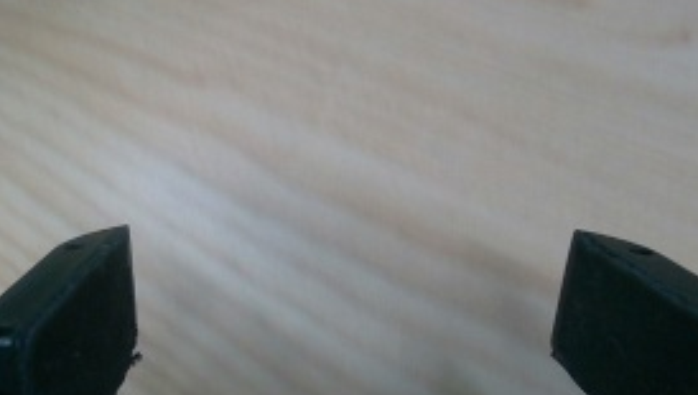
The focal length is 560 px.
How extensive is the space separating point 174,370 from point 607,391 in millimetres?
83

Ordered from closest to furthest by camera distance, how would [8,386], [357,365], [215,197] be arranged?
[8,386] < [357,365] < [215,197]

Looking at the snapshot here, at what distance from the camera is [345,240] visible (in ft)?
0.46

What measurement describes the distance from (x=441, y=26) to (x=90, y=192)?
0.12 meters

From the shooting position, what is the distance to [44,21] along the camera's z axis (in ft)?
0.57

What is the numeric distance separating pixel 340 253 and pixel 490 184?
4.6cm

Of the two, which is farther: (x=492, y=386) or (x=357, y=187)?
(x=357, y=187)

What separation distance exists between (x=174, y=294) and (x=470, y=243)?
0.07m

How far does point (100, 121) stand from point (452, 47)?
0.11 metres

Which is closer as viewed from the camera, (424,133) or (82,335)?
(82,335)

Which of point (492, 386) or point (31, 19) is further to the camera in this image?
point (31, 19)

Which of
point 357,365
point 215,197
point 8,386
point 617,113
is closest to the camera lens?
point 8,386

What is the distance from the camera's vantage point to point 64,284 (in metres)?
0.07

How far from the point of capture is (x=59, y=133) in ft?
0.49

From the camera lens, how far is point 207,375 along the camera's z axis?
0.382ft

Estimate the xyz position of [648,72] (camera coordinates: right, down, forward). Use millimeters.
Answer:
(90, -38, 182)

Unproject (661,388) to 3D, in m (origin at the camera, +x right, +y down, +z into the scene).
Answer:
(0.041, 0.026, 0.076)

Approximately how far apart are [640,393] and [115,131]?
0.447 ft

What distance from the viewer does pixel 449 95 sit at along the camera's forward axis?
17.0 centimetres

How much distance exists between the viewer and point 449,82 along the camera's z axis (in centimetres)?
17.3

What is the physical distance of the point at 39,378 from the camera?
6.0cm

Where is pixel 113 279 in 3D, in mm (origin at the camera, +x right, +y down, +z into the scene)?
(-36, 12, 80)

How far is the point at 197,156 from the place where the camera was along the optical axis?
0.15 meters
